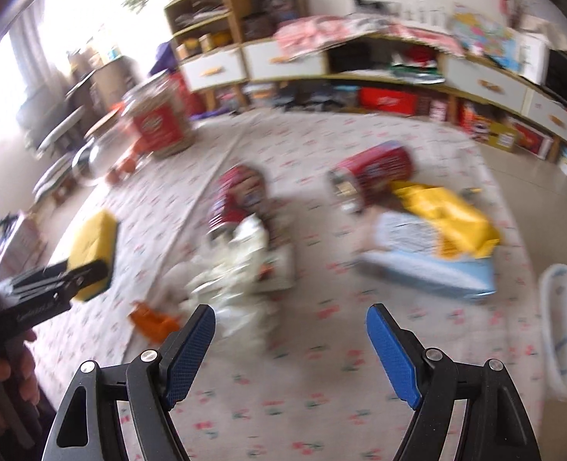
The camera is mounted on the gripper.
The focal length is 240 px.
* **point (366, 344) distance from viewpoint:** 15.4 centimeters
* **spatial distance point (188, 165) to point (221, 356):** 28.9 centimeters
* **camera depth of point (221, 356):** 16.8 centimeters
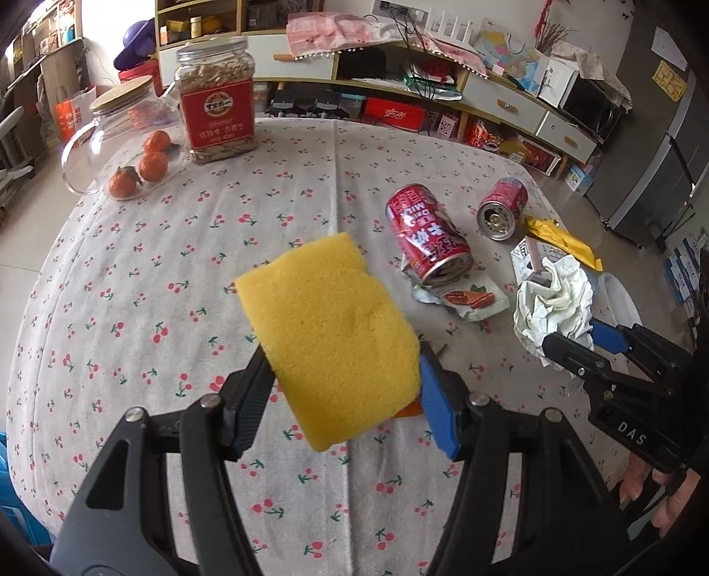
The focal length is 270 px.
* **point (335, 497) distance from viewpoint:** 12.9 centimeters
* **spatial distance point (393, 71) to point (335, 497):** 137.4 centimeters
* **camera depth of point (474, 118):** 102.6 centimeters
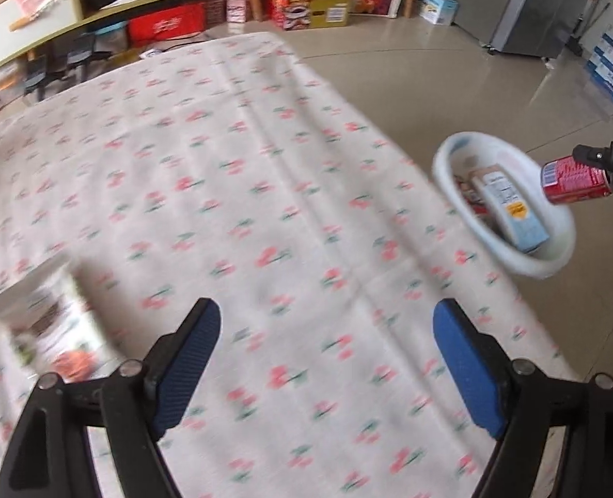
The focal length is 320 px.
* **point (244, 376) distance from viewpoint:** 16.8 centimeters
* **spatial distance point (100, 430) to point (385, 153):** 30.4 centimeters
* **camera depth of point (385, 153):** 26.5 centimeters
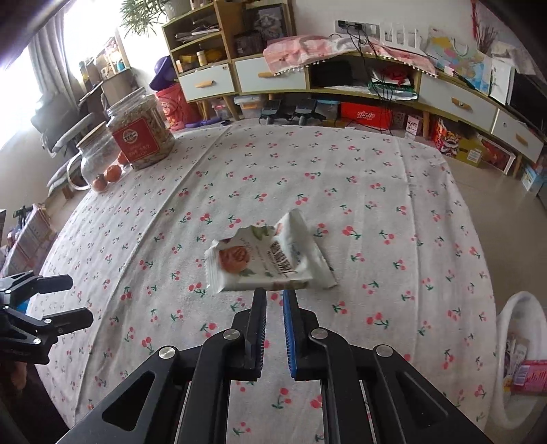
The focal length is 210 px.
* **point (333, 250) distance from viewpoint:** 18.5 centimeters
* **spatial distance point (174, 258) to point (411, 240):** 24.2 centimeters
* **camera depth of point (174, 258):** 20.7 centimeters
